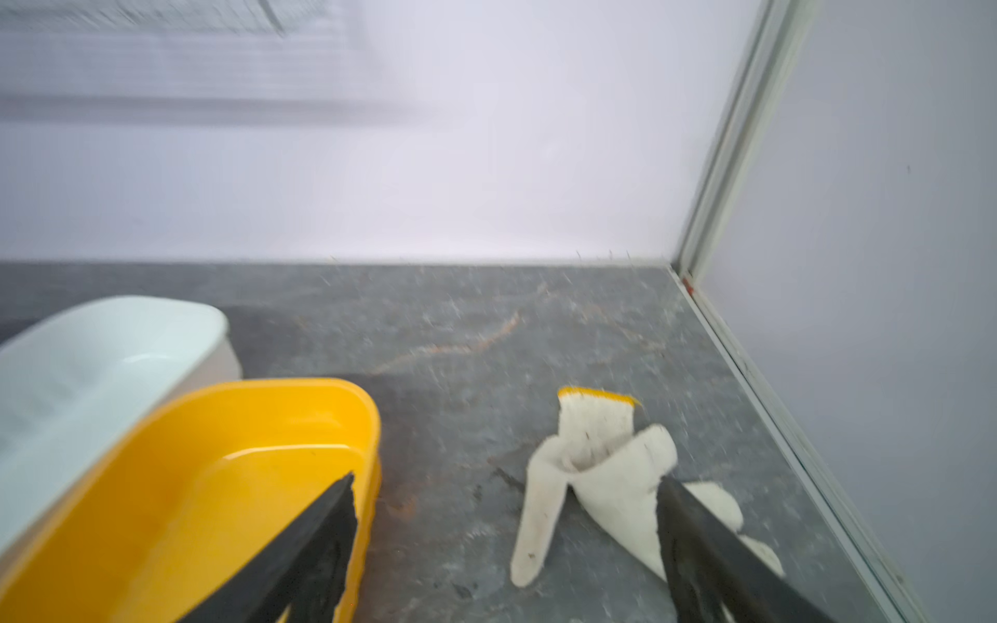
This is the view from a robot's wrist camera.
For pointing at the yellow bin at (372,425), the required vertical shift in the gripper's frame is down.
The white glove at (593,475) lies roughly 17.7 centimeters from the fingertips.
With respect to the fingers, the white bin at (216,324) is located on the left.
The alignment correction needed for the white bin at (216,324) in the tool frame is 25.3 centimeters left and 7.1 centimeters down.
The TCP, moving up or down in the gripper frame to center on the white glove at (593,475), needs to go 12.7 centimeters down.
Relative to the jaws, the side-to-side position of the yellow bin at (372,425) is 8.5 centimeters left.
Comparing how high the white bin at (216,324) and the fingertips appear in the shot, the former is higher.
